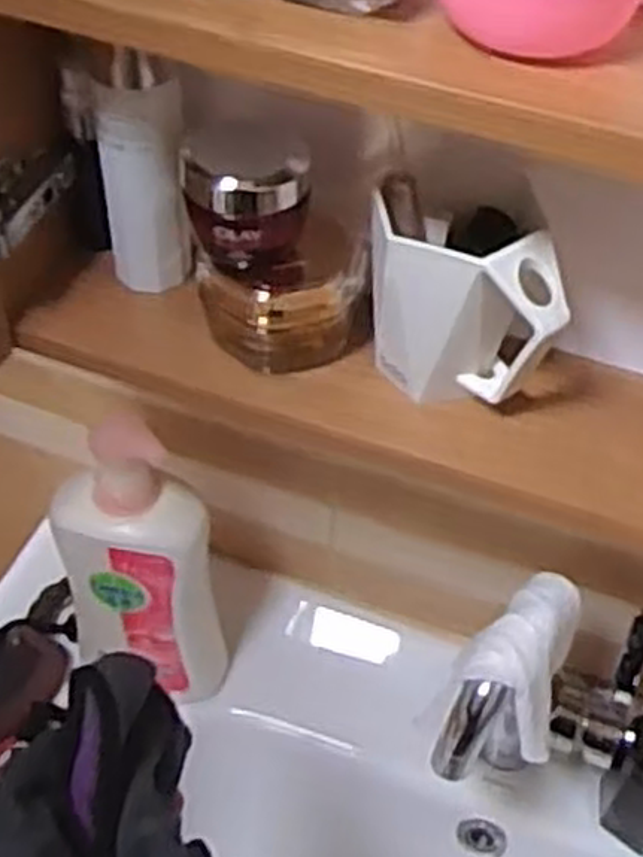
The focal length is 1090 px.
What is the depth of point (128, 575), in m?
0.680
